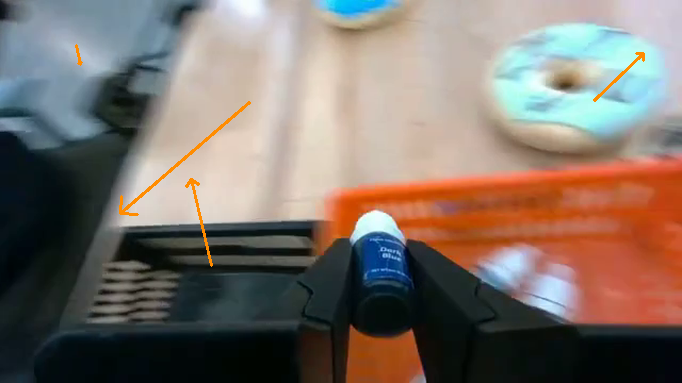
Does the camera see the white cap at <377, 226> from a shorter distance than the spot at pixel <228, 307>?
Yes.
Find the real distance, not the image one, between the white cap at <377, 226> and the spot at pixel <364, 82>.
Roughly 20.1 cm in a straight line.
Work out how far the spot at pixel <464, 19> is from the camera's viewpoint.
Close to 27.1 cm.
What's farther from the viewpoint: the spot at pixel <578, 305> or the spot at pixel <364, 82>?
The spot at pixel <364, 82> is further.
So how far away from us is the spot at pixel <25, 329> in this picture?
Roughly 28.8 cm.
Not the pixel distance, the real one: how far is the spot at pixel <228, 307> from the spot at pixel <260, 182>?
9.5 cm or so.
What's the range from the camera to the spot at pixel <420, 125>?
I'd estimate 24.2 cm.
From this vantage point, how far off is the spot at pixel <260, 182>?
Looks like 27.1 cm.
